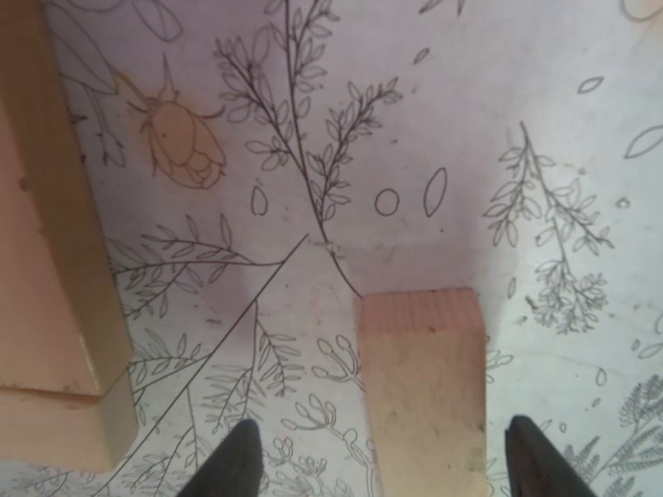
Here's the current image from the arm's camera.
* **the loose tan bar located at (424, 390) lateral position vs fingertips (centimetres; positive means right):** +1
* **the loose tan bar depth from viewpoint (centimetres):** 10
